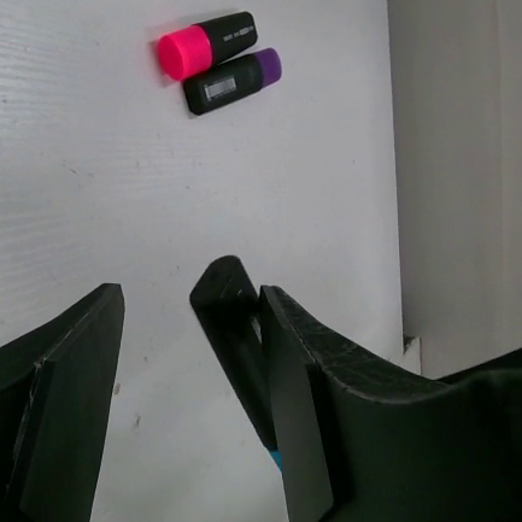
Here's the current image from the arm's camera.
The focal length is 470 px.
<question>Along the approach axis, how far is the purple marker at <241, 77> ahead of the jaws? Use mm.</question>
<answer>203 millimetres more.</answer>
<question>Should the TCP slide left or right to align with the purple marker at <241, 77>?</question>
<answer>For the purple marker at <241, 77>, it's right.</answer>
